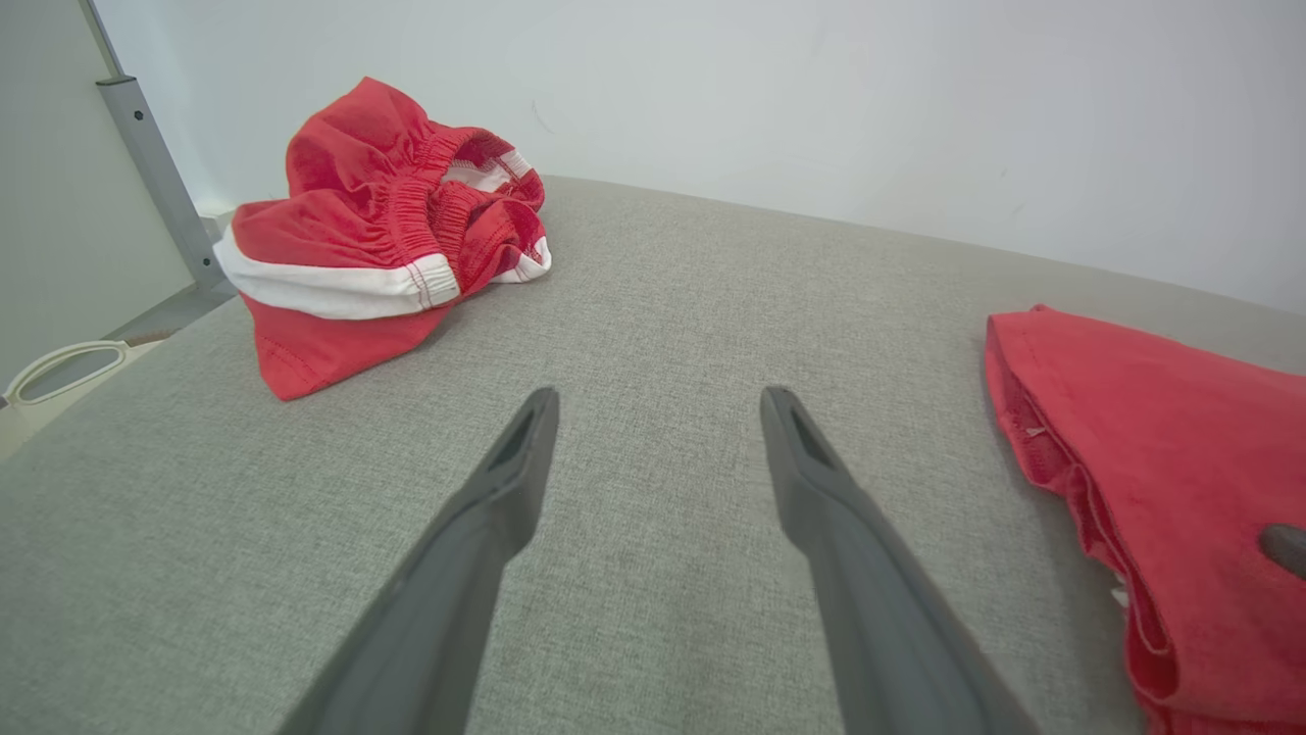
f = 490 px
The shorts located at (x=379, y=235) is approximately 11.7 centimeters in width.
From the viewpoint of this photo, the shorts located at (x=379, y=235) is 23.0 centimeters away.
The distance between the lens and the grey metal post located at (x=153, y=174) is 63.5 centimeters.
